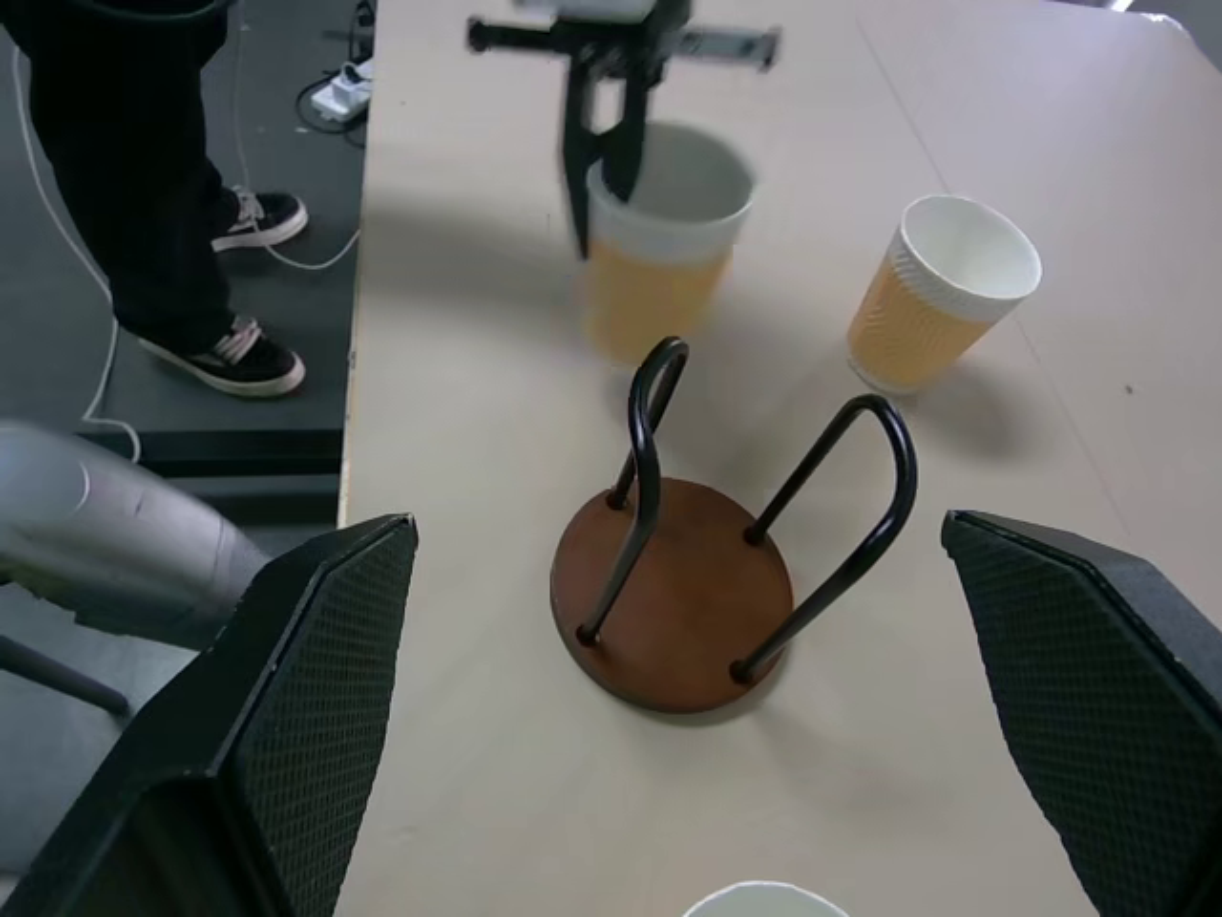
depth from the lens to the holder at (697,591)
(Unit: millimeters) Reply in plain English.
It's roughly 326 millimeters from the lens.

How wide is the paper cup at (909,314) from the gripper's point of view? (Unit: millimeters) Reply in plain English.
About 64 millimeters.

